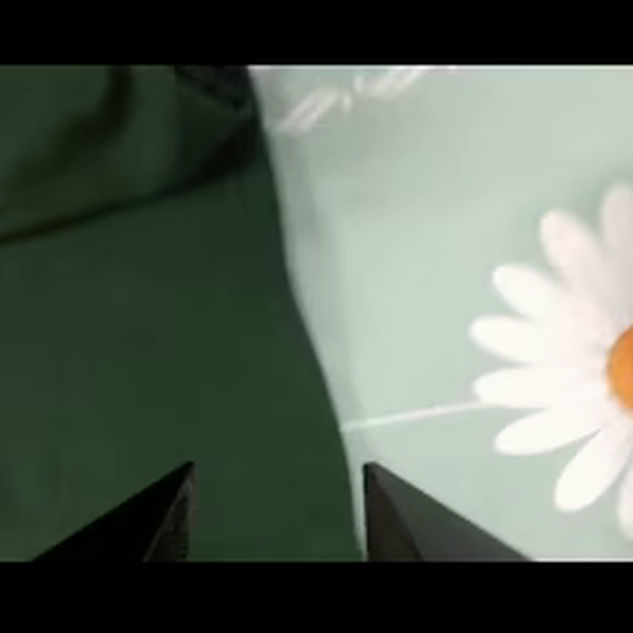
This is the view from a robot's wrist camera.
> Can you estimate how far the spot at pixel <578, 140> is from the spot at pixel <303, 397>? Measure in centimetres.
Roughly 13 cm in a straight line.
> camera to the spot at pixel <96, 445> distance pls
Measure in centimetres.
Roughly 28 cm.
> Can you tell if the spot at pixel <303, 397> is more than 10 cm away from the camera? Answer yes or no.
Yes
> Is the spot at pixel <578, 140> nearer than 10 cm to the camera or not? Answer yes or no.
No
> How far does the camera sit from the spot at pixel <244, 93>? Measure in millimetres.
It's about 237 mm away.
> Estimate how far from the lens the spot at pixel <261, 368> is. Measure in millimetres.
Somewhere near 263 mm.
